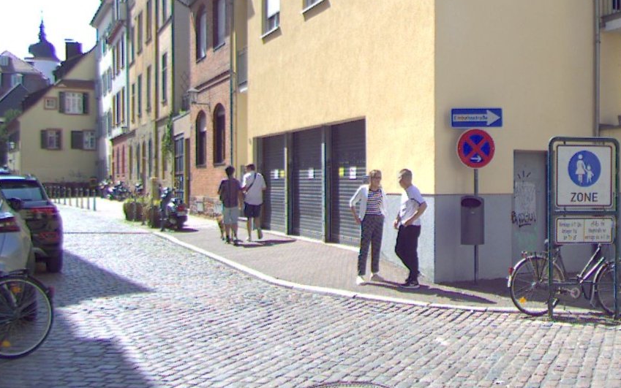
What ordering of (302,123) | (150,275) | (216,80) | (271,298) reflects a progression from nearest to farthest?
(271,298), (150,275), (302,123), (216,80)

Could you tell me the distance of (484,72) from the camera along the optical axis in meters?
11.0

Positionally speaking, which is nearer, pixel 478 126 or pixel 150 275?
pixel 478 126

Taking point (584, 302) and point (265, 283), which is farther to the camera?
point (265, 283)

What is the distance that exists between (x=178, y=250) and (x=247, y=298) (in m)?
6.43

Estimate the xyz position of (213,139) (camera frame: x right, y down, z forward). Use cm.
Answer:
(-308, -174, 2476)

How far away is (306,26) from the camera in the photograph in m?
15.7

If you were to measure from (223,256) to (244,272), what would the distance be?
237 centimetres

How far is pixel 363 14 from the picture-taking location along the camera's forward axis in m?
13.0

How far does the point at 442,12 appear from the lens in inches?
425

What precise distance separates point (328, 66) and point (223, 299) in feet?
21.8

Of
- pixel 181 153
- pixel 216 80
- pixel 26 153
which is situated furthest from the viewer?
pixel 26 153

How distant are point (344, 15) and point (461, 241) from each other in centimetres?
513

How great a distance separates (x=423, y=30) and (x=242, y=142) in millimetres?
11706

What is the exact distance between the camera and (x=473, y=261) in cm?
1104

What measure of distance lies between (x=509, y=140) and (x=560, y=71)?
63.0 inches

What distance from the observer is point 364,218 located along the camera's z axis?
1087cm

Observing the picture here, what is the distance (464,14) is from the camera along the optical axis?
431 inches

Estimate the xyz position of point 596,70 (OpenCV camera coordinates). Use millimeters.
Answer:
(4956, -2081, 11892)

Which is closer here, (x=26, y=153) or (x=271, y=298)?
(x=271, y=298)

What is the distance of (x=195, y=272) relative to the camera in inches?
466

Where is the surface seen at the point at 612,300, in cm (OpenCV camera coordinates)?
(380, 131, 862)

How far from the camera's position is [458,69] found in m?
10.9
